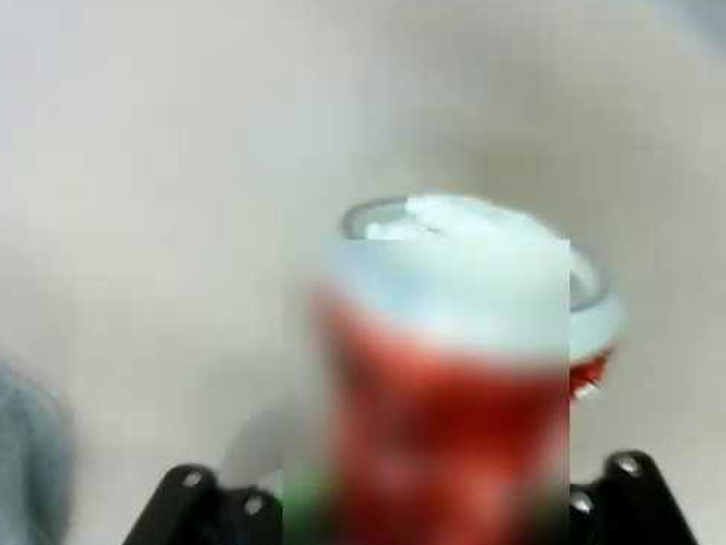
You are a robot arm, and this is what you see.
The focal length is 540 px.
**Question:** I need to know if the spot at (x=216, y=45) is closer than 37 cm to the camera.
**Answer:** yes

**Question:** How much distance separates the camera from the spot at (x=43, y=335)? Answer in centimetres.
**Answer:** 24.6

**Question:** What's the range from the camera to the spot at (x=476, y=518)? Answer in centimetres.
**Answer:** 9.0

